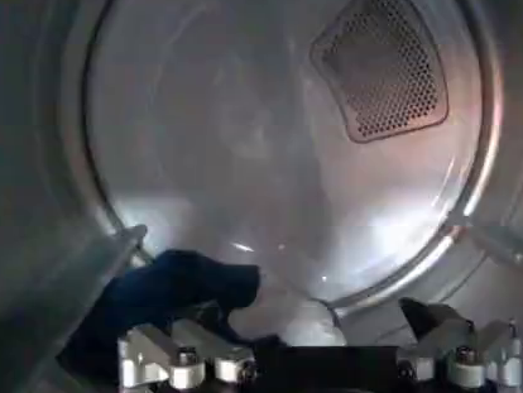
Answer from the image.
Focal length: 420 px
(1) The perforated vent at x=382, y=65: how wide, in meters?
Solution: 0.013 meters
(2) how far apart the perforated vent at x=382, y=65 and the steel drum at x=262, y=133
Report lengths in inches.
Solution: 0.6 inches
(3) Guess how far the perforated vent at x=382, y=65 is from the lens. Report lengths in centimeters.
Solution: 4.9 centimeters
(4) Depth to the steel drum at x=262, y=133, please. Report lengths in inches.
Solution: 2.0 inches
